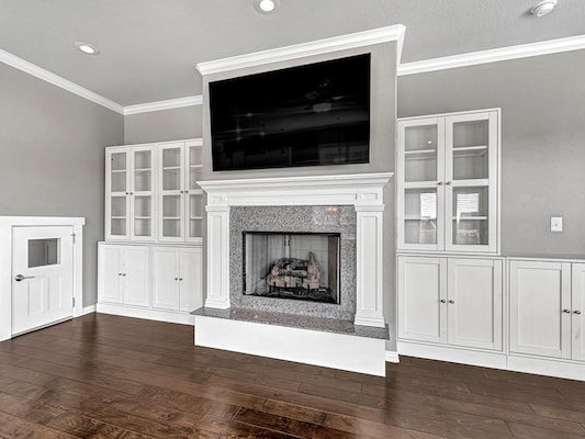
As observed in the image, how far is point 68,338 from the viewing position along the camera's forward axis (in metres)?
3.04

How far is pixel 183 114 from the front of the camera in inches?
162

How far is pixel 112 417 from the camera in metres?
1.85

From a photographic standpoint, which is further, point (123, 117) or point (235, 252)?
point (123, 117)

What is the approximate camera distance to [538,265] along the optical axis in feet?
8.42

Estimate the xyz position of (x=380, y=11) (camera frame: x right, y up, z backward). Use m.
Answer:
(0.67, 1.59, -2.39)

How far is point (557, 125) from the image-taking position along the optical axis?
2851 millimetres

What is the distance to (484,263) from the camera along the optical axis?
106 inches

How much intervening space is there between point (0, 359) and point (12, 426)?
1.18m

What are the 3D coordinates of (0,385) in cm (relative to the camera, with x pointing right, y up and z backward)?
(-210, -119, -215)

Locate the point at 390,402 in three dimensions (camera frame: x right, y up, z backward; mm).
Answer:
(647, -1222, -2115)

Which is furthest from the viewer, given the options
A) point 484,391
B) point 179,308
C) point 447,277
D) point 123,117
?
point 123,117

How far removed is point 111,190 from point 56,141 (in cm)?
85

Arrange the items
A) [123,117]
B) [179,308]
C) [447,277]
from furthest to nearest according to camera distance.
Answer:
[123,117]
[179,308]
[447,277]

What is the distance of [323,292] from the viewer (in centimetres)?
300

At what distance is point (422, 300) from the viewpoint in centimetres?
284

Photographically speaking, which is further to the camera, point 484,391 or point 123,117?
point 123,117

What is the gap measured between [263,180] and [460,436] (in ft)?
7.35

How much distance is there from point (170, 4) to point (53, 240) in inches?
113

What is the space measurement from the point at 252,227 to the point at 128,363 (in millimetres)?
1572

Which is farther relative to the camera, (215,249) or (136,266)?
(136,266)

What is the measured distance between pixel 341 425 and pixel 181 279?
2.46 m

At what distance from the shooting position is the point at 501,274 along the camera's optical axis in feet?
8.73
